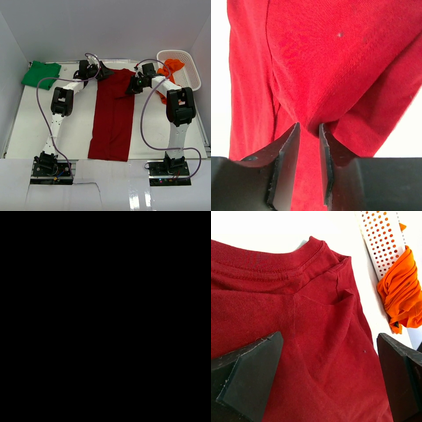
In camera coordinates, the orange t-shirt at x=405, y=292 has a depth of 403 millimeters.
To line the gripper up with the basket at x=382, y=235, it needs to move 111 millimeters to the right.
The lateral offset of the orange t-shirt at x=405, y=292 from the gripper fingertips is 167 millimeters to the right.
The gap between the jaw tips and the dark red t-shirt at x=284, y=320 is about 40 millimeters.
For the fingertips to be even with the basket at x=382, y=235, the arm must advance 307 millimeters.
